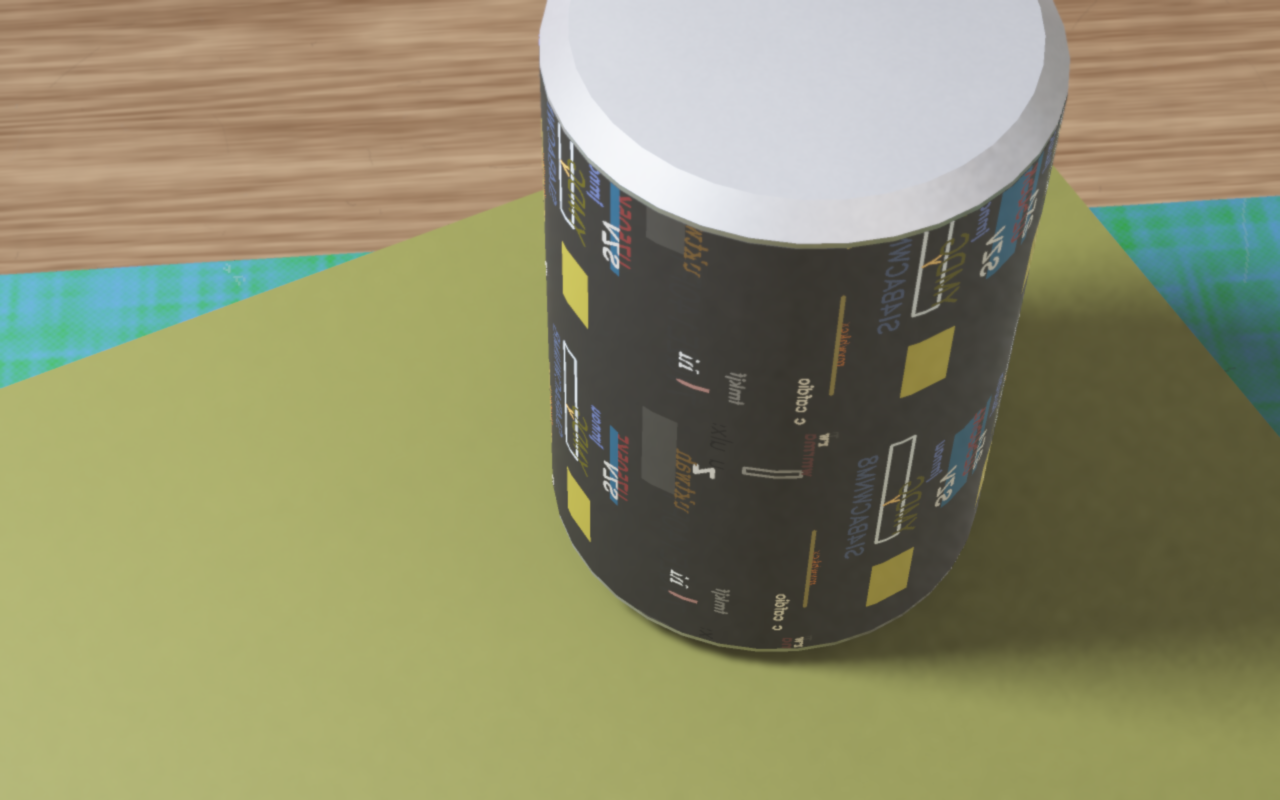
Could you estimate how far the can at (786, 294) is from the camera?
~0.314 meters
0.16 meters: is the spot at (753, 552) farther than that from the camera?
yes
Tell me the distance from the viewpoint to the spot at (873, 689).
~0.388 meters
Find the depth of the spot at (1000, 454).
~0.417 meters
